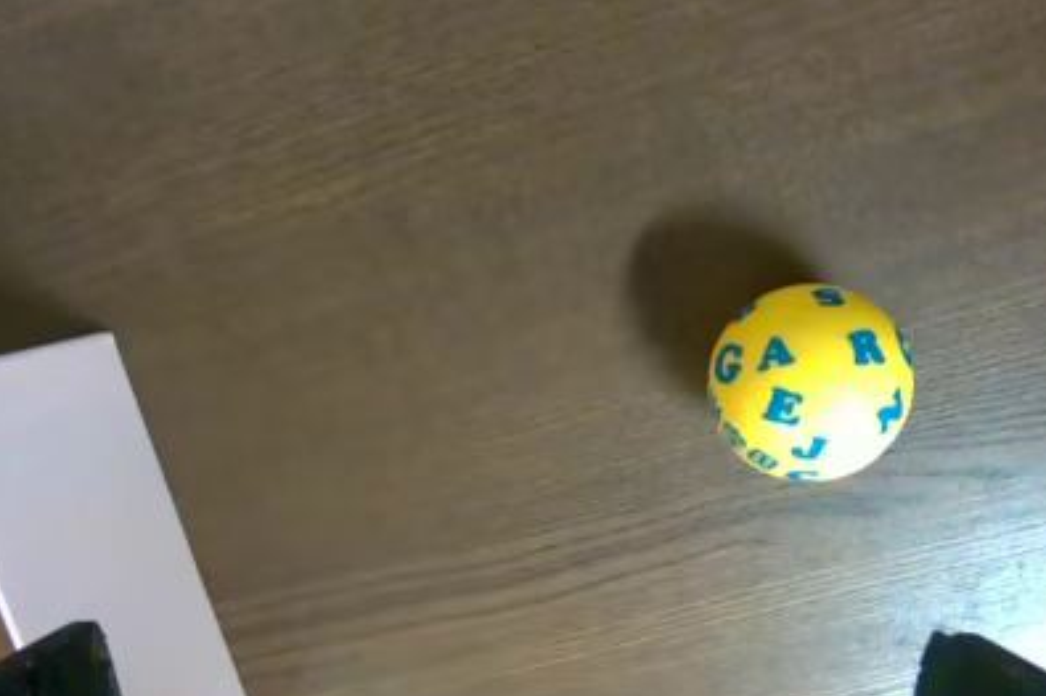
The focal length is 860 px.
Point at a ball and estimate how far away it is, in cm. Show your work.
Position in the image: (808, 390)
Edges: (711, 382), (912, 382)
Span in pixels = 912 − 711 = 201 px
Real span ≈ 6.2 cm
Depth = focal length × real span / span in pixels = 860 × 6.2 / 201 = 26.5 cm
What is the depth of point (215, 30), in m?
0.32
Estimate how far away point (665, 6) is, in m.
0.31
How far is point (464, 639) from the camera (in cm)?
35.0
